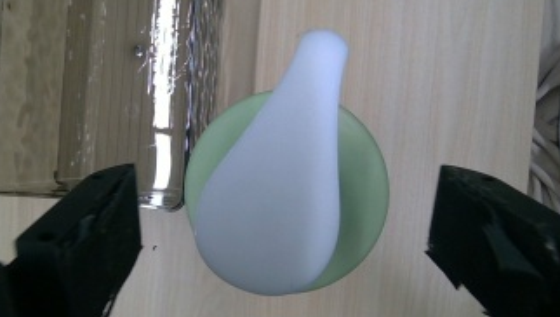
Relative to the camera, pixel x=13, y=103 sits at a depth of 0.281 metres.
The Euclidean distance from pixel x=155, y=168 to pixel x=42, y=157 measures 0.100 metres.
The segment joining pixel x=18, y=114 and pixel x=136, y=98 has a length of 0.095 metres.
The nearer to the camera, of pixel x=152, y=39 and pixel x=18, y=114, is pixel x=18, y=114.
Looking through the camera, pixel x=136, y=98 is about 0.335 metres away.
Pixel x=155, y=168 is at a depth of 0.333 metres.
